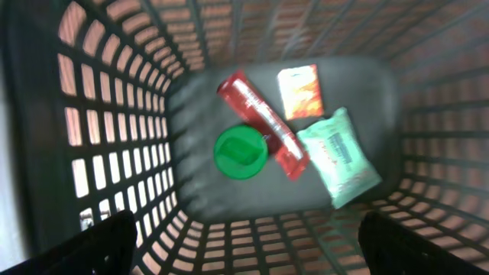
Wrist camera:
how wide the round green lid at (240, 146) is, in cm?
Approx. 6.4 centimetres
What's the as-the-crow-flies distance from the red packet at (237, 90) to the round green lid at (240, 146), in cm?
Approx. 10.2 centimetres
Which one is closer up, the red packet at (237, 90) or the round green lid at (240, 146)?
The round green lid
